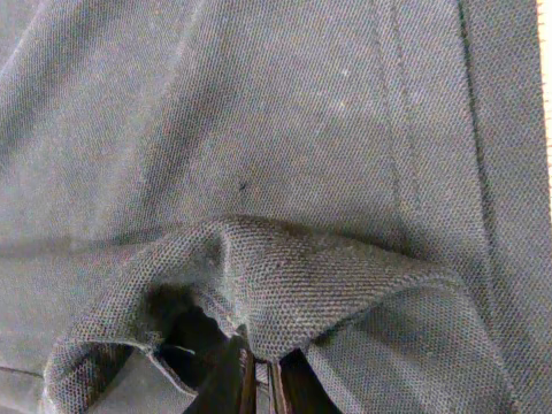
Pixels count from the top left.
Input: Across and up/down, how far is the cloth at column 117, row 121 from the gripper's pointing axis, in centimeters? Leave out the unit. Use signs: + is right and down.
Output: (-5.5, -4.3)
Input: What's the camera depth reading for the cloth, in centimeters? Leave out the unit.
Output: 13.4
